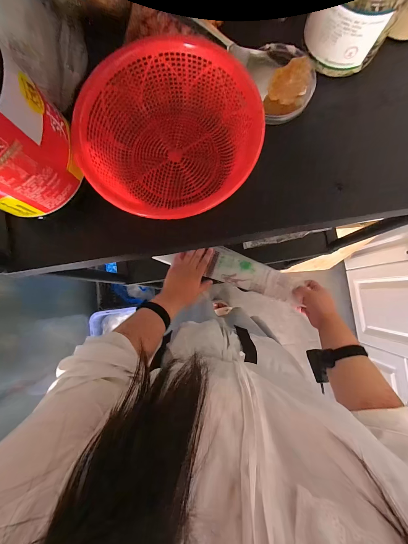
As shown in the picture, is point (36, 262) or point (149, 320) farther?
point (149, 320)

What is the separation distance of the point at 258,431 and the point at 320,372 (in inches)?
14.75

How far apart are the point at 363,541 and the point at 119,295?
134.7 centimetres

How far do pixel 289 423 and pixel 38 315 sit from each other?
1206 mm

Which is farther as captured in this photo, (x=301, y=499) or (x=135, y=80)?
(x=135, y=80)

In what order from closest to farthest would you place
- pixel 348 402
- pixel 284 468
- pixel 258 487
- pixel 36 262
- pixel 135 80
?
1. pixel 258 487
2. pixel 284 468
3. pixel 135 80
4. pixel 36 262
5. pixel 348 402

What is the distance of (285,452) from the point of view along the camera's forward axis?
0.202m

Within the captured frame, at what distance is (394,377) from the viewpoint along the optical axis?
3.563ft

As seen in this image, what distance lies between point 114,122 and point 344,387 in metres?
0.527

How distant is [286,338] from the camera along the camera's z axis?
1423 mm

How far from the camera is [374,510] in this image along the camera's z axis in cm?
16.3

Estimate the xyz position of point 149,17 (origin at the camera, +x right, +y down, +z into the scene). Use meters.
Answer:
(-0.057, -0.264, 0.244)

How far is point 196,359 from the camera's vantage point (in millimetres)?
253

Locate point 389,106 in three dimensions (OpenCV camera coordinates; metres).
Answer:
(0.212, -0.189, 0.270)

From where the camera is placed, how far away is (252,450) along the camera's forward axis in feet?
0.620

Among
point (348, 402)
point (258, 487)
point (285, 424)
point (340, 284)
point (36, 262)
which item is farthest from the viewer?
point (340, 284)

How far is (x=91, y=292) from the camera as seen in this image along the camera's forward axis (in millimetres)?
1301

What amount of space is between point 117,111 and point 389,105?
30.4cm

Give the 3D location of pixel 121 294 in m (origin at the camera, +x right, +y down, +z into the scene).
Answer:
(-0.479, 0.132, 1.370)

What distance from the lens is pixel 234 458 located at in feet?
0.617

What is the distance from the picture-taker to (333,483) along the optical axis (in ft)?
0.589

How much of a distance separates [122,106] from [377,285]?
51.40 inches

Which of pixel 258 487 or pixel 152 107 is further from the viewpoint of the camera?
pixel 152 107
